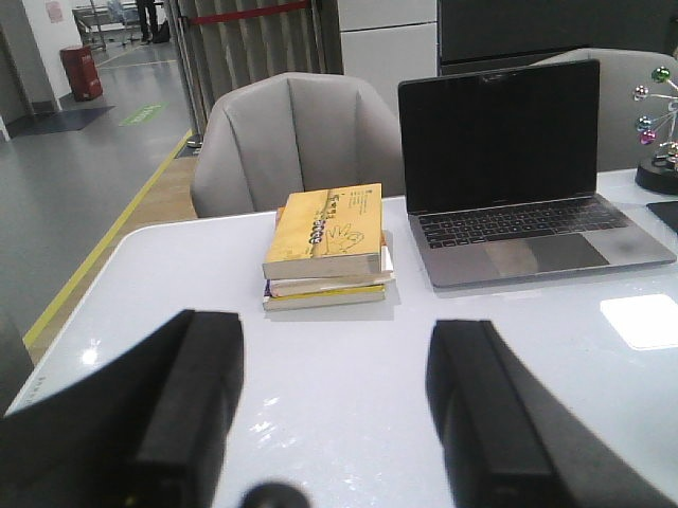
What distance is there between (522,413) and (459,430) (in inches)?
0.44

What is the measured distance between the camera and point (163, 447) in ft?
0.250

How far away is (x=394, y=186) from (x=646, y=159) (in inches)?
18.09

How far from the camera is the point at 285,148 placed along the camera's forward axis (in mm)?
1160

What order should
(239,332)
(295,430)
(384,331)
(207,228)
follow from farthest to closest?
1. (207,228)
2. (384,331)
3. (295,430)
4. (239,332)

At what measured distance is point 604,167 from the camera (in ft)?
3.561

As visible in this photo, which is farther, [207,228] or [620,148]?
[620,148]

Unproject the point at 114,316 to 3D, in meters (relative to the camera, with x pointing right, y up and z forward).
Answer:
(-0.290, -0.112, 0.675)

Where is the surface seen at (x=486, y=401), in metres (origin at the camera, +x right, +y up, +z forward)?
(0.024, -0.028, 0.086)

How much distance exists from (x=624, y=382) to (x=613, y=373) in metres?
0.014

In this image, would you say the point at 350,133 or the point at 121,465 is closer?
the point at 121,465

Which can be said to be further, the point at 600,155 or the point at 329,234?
the point at 600,155

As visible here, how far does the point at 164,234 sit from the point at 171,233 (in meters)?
0.010

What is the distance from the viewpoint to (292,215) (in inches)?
29.37

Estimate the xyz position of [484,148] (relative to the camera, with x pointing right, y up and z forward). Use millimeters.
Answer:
(223, 126, 801)

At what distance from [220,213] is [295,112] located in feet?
0.921

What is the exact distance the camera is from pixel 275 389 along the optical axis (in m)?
0.530

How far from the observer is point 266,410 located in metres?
0.508

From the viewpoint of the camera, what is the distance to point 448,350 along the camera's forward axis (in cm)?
10.0

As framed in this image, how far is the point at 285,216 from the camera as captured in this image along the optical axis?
74.6 cm

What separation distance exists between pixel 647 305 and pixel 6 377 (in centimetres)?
81.8

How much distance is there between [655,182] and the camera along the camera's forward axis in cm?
83.1

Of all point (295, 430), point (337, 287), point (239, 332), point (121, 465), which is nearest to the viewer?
point (121, 465)
